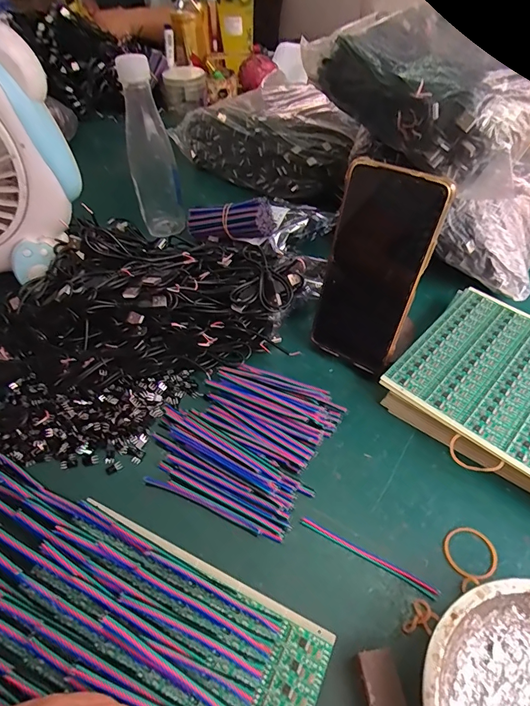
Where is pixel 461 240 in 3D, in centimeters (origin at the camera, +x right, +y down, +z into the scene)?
(20.1, -11.5, 41.5)

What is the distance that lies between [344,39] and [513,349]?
0.32 meters

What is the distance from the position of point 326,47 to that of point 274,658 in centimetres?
49.7

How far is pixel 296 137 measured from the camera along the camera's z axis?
0.54m

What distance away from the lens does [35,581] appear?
0.867 ft

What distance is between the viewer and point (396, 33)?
1.218 ft

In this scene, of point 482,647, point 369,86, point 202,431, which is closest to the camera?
point 482,647

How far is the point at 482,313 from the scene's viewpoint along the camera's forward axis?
389mm

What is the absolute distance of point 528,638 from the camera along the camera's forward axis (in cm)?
23.8

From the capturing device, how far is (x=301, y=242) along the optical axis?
47.3 cm

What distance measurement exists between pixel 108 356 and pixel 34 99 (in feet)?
0.78

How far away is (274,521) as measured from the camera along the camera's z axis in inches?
11.40

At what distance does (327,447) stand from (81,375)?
22.6cm

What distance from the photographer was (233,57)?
82.6 centimetres

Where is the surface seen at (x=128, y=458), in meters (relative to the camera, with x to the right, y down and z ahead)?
(-0.111, 0.085, 0.328)

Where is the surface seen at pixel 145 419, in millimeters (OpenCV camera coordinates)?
(-103, 57, 348)

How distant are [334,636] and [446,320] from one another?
278 mm

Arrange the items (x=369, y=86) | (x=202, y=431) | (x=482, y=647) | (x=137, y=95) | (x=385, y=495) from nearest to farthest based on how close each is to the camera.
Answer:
(x=482, y=647)
(x=385, y=495)
(x=202, y=431)
(x=369, y=86)
(x=137, y=95)

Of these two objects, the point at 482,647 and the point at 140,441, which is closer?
the point at 482,647

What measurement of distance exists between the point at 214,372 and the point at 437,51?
0.34 meters

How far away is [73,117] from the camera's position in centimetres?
73.0

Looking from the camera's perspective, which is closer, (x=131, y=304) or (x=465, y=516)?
(x=465, y=516)
